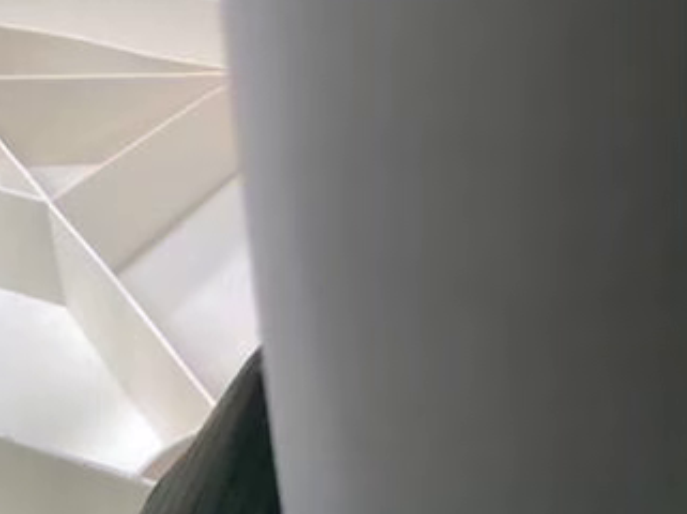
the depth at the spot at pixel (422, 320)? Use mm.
63
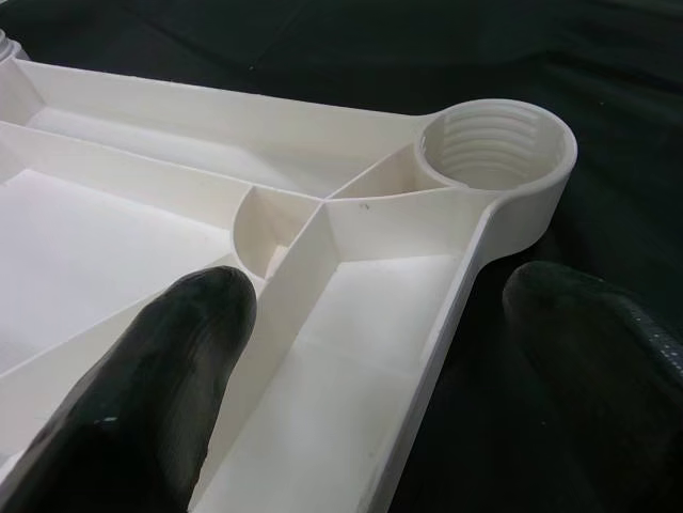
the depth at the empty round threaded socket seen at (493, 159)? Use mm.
183
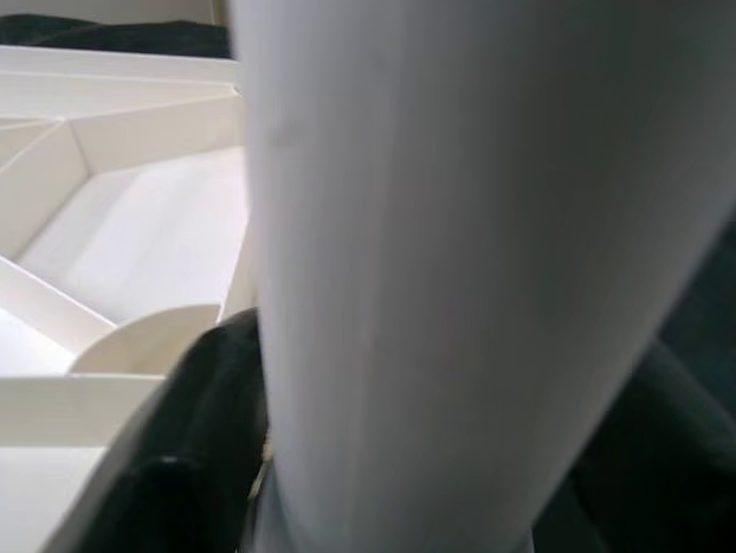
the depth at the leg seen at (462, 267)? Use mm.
50
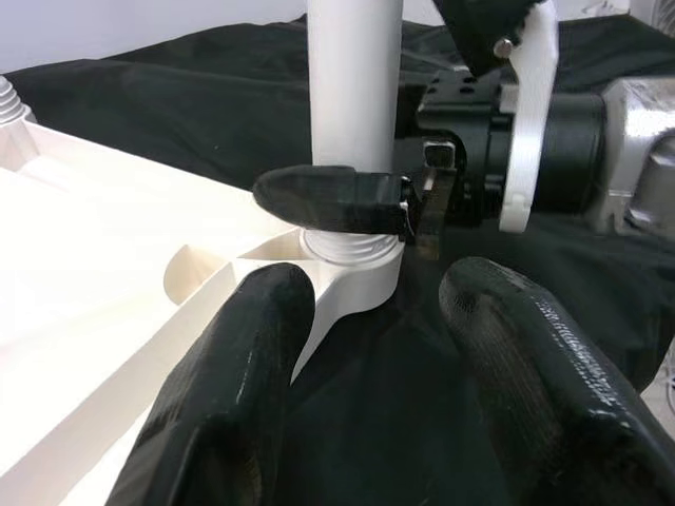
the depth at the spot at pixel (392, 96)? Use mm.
180
